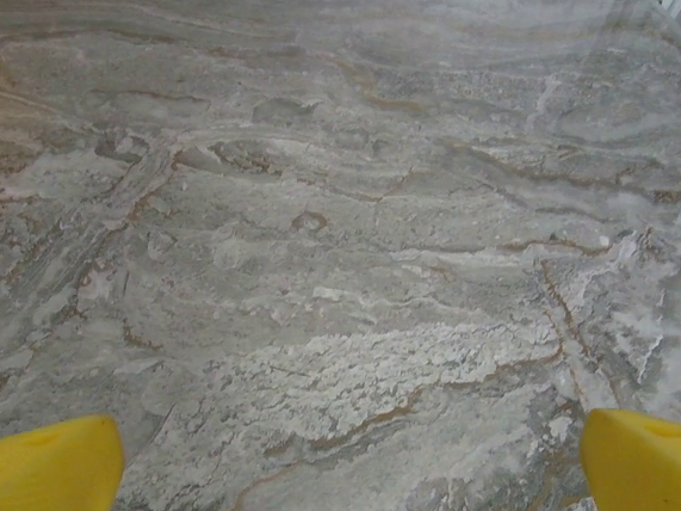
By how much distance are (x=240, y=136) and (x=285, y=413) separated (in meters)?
0.141

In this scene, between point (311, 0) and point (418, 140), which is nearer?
point (418, 140)

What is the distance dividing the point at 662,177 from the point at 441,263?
0.397ft

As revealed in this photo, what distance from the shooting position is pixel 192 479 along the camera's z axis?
0.139 metres

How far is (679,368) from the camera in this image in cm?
15.9

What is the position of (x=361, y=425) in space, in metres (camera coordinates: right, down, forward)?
(0.007, 0.055, 0.148)

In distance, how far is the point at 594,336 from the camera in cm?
16.7

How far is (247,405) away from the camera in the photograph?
15.3 cm

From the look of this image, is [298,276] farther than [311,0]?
No

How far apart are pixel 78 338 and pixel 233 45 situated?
195 mm

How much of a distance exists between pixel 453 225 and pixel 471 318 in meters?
0.045

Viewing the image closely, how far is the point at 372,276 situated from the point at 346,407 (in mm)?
53

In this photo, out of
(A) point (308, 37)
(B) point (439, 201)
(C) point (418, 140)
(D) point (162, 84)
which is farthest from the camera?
(A) point (308, 37)

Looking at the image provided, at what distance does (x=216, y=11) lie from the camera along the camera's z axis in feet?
1.006

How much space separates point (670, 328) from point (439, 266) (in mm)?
87

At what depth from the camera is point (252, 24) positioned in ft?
0.972

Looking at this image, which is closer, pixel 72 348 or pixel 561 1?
pixel 72 348

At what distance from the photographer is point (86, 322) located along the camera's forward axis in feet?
0.560

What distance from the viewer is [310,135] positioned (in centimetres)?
23.2

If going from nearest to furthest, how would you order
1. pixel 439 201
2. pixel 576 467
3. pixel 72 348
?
pixel 576 467, pixel 72 348, pixel 439 201

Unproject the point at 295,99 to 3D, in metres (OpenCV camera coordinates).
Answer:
(-0.024, -0.083, 0.249)

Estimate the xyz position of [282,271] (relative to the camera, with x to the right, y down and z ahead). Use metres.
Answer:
(-0.023, 0.006, 0.184)

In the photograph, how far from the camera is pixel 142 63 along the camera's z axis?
0.270 m
